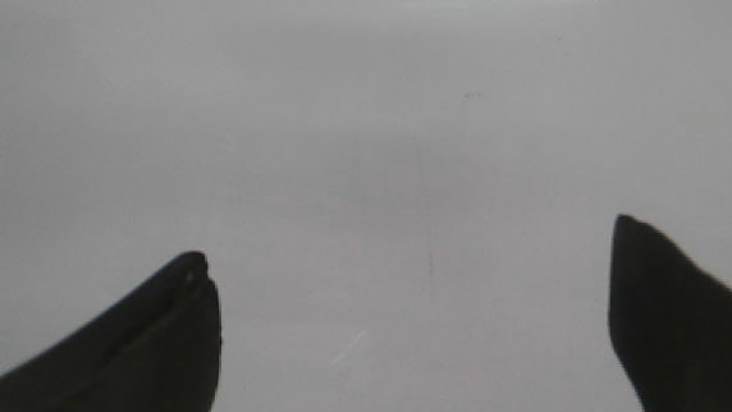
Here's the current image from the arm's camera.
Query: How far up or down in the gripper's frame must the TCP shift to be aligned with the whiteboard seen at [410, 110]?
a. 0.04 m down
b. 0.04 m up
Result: a
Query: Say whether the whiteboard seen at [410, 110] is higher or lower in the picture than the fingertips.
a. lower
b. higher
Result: b
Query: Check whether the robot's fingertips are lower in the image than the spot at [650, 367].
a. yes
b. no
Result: b
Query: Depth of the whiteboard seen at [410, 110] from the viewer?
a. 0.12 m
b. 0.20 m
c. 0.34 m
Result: c
